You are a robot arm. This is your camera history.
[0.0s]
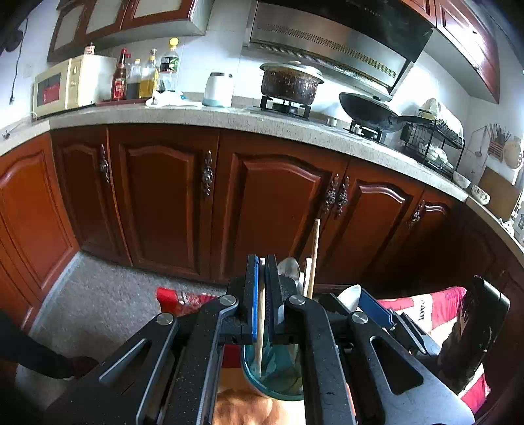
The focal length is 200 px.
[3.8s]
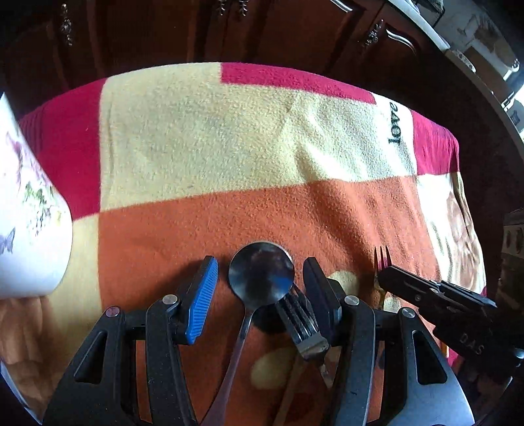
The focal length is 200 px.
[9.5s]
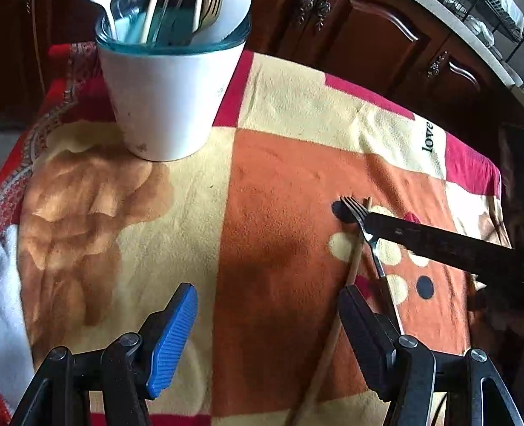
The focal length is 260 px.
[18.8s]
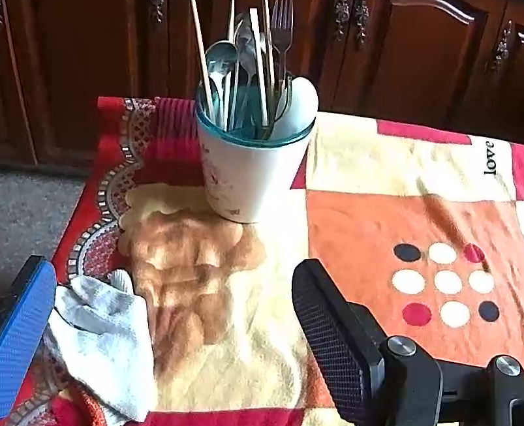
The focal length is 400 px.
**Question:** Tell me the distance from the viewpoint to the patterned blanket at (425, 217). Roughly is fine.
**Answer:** 0.49m.

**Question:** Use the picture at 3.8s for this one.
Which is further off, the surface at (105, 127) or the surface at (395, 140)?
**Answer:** The surface at (395, 140).

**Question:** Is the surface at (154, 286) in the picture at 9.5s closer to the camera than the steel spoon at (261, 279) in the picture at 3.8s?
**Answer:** Nope.

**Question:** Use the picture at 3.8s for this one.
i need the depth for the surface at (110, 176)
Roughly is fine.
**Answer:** 0.12m.

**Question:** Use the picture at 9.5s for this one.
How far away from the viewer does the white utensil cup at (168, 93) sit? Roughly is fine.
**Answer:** 0.16m.

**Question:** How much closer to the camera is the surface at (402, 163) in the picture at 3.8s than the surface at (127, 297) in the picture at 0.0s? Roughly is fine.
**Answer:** 0.57m.

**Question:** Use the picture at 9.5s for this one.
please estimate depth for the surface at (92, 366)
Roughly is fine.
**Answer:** 0.06m.

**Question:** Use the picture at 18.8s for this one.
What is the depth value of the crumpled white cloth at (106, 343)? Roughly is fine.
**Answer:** 0.30m.

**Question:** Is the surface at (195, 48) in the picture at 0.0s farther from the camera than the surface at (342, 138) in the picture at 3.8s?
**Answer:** Yep.

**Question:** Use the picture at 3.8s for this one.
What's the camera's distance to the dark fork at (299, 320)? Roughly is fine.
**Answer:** 0.11m.

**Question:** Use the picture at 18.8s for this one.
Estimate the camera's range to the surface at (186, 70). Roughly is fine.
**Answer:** 0.88m.

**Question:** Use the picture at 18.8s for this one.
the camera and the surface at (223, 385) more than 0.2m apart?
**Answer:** Yep.

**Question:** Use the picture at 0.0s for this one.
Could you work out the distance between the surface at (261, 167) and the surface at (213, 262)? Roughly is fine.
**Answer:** 0.46m.

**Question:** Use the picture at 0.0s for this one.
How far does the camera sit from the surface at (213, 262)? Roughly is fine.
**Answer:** 0.82m.

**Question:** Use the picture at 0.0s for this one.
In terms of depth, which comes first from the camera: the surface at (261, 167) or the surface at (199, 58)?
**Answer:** The surface at (261, 167).

